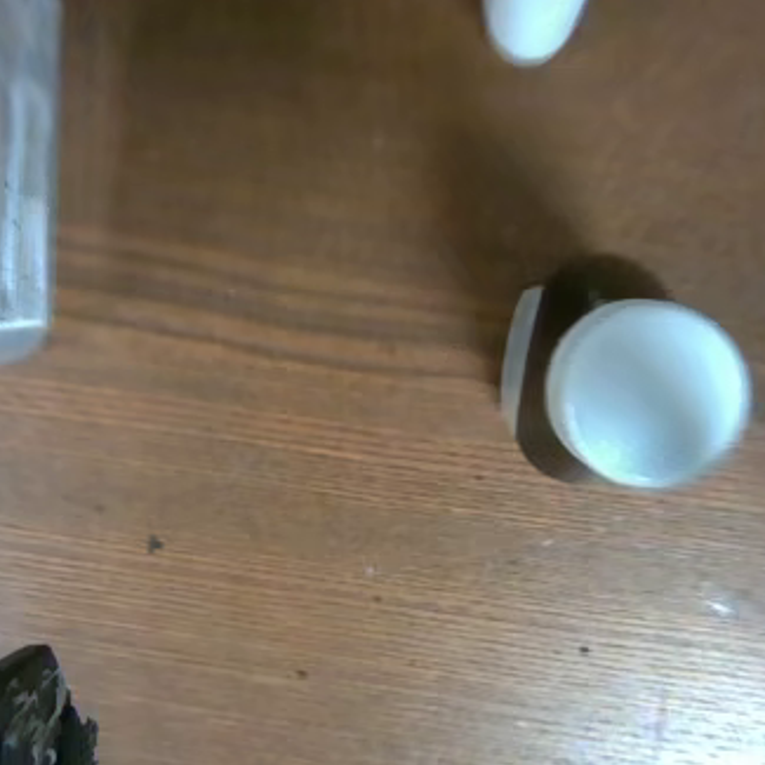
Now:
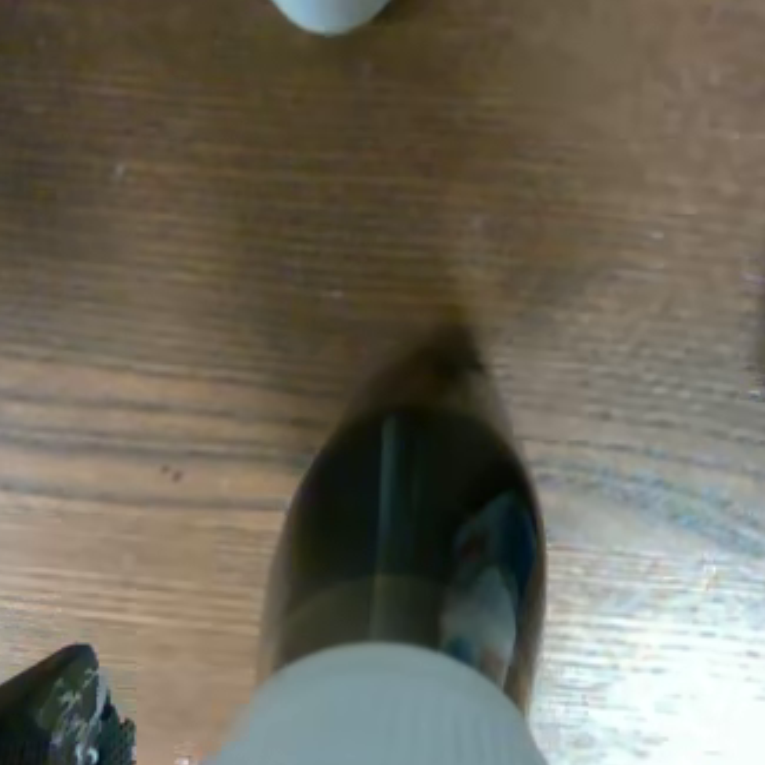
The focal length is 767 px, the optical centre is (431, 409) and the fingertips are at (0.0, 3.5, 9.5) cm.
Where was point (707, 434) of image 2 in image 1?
[755, 337]
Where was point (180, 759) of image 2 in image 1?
[366, 567]
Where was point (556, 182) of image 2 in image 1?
[661, 164]
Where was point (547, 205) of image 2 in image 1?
[653, 179]
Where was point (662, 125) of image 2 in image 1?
[731, 132]
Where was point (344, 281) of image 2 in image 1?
[519, 222]
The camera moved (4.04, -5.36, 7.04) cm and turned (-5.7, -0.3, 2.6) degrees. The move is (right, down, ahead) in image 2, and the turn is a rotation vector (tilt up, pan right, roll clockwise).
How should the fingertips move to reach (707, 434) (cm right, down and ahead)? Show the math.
Same point in image 1: (755, 337)
Lens distortion: small
With the camera's turn undone = (755, 337) rotated by (5.7, 0.3, -2.6) degrees = (759, 244)
Disparity in y = 244 - 434 = -190 px
Pixels from centre = 244 - 409 = -165 px
Depth = (focal length × move down - pixels from centre × move ahead) / disparity = (767 × (-5.36) - (-165) × 7.04) / (-190) = (-4111.12 - (-1161.6)) / (-190) = -2949.52 / (-190) = 15.5 cm
Right of the camera = (x - centre x) × depth / focal length = (707 - 431) × 15.5 / 767 = 5.6 cm
Down from the camera = (y - centre y) × depth / focal length = (434 - 409) × 15.5 / 767 = 0.5 cm
Offset = (right, down, depth) - fingertips = (5.6, 0.5, 15.5) - (0.0, 3.5, 9.5) = (5.6, -3.0, 6.0) cm
Between the fingers? no
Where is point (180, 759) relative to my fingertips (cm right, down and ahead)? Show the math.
Same point in image 1: (366, 567)
Lens distortion: small
With the camera's turn undone = (366, 567) rotated by (5.7, 0.3, -2.6) degrees = (376, 491)
Disparity in y = 491 - 759 = -268 px
Pixels from centre = 491 - 409 = 82 px
Depth = (focal length × move down - pixels from centre × move ahead) / disparity = (767 × (-5.36) - 82 × 7.04) / (-268) = (-4111.12 - 577.28) / (-268) = -4688.4 / (-268) = 17.5 cm
Right of the camera = (x - centre x) × depth / focal length = (180 - 431) × 17.5 / 767 = -5.7 cm
Down from the camera = (y - centre y) × depth / focal length = (759 - 409) × 17.5 / 767 = 8.0 cm
Offset = (right, down, depth) - fingertips = (-5.7, 8.0, 17.5) - (0.0, 3.5, 9.5) = (-5.7, 4.5, 8.0) cm
Between the fingers? no
